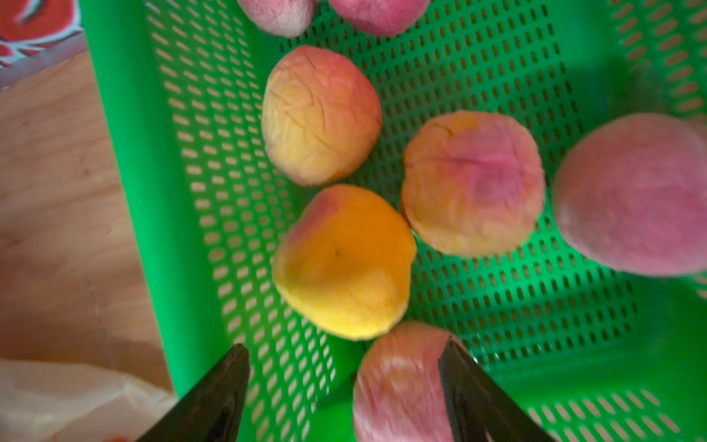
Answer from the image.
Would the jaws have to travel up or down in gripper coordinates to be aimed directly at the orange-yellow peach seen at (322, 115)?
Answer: up
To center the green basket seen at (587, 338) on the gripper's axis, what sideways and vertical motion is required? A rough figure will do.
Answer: right 15 cm, down 4 cm
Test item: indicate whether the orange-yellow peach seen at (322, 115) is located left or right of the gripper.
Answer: left
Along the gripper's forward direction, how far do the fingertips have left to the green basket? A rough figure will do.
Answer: 4 cm
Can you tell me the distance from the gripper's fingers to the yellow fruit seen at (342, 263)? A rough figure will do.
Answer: 3 cm
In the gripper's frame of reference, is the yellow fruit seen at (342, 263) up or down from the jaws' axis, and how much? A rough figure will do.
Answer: up 2 cm
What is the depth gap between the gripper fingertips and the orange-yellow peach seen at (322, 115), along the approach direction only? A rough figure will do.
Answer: 6 cm
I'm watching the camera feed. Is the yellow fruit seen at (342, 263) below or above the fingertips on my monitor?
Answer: above
